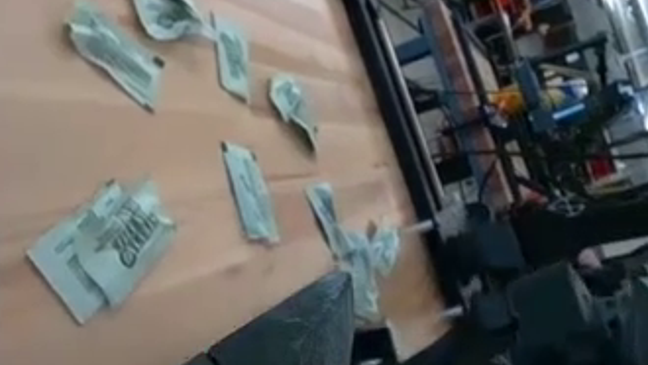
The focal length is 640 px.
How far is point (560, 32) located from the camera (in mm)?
3951

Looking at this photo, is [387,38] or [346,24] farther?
[387,38]

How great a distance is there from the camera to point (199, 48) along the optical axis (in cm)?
42.0

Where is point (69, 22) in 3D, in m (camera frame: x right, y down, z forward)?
(-0.114, -0.073, 0.319)

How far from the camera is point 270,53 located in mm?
518

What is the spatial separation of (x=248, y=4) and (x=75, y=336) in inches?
12.88

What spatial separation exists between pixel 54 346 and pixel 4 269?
32 mm

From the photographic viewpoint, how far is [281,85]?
512mm

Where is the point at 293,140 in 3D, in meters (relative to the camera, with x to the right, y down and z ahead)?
(-0.021, -0.032, 0.501)

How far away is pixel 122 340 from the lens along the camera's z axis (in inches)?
10.84

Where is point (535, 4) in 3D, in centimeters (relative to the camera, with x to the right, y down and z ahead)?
(136.0, -115.4, 396.7)

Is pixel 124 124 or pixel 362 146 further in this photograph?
pixel 362 146

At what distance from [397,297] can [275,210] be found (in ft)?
0.659

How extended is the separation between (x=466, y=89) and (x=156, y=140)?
4.925 feet

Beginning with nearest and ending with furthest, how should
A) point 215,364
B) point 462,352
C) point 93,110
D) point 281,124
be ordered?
point 215,364 → point 93,110 → point 462,352 → point 281,124

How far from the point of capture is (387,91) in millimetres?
779

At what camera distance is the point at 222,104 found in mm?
422

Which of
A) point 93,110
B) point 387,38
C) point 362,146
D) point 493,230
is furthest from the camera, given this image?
point 387,38

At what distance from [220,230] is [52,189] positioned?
0.358ft

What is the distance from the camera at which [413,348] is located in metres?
0.576

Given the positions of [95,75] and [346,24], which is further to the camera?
[346,24]

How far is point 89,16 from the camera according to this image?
33.1 centimetres

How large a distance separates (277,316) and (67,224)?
20.6 centimetres
